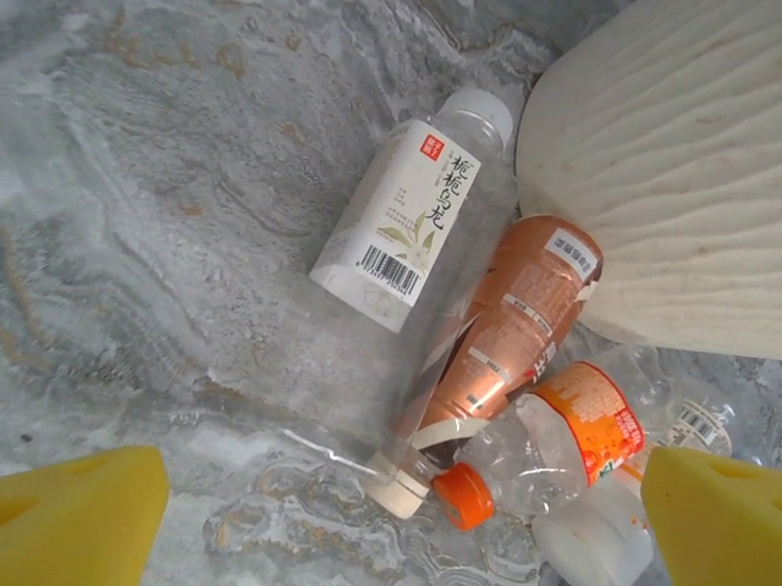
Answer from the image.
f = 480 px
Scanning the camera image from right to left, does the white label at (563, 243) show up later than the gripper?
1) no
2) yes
1)
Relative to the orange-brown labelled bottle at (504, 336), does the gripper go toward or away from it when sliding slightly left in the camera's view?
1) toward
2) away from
2)
